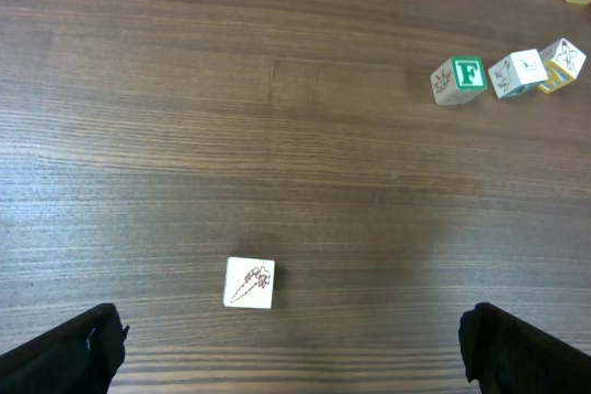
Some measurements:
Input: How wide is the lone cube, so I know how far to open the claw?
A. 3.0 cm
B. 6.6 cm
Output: A
